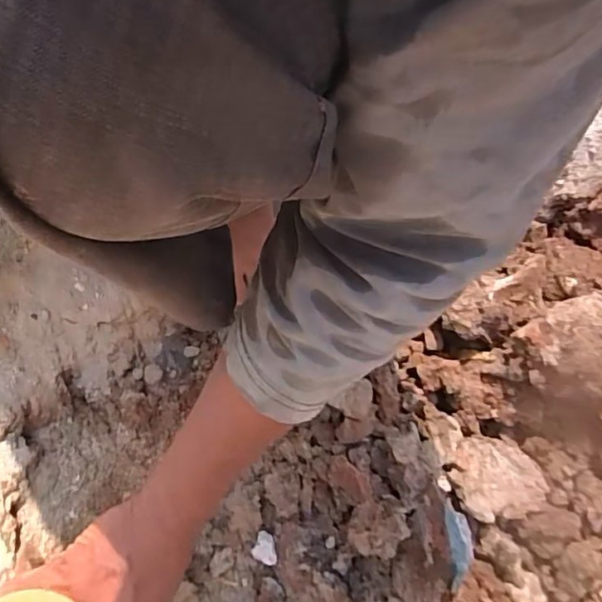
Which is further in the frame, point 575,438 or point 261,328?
point 575,438

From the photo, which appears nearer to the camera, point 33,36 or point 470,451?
point 33,36

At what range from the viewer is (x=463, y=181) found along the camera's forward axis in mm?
219

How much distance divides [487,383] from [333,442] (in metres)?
0.16

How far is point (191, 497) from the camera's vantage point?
0.33 m

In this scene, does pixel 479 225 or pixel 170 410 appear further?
pixel 170 410

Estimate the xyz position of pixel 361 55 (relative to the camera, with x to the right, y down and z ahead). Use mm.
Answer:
(20, -86, 175)

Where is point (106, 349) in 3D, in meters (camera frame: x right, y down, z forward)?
(-0.200, 0.045, 0.524)

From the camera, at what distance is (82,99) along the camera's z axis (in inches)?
4.20

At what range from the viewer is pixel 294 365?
293 mm

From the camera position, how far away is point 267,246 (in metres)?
0.32

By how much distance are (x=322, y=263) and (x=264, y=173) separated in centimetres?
12.9

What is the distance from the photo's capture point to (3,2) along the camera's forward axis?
0.09 m

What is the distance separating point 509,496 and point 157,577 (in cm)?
33.4

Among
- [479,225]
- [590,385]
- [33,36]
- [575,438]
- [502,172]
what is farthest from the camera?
[575,438]

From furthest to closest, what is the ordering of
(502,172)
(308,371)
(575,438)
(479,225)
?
1. (575,438)
2. (308,371)
3. (479,225)
4. (502,172)

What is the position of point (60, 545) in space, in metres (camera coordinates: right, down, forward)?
(-0.215, 0.205, 0.478)

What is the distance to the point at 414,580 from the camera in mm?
547

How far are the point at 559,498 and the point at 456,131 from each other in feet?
1.51

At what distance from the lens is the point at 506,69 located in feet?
0.58

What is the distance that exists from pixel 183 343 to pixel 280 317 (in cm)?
32.6

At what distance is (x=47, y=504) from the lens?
1.610 ft

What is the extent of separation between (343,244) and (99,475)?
0.39m
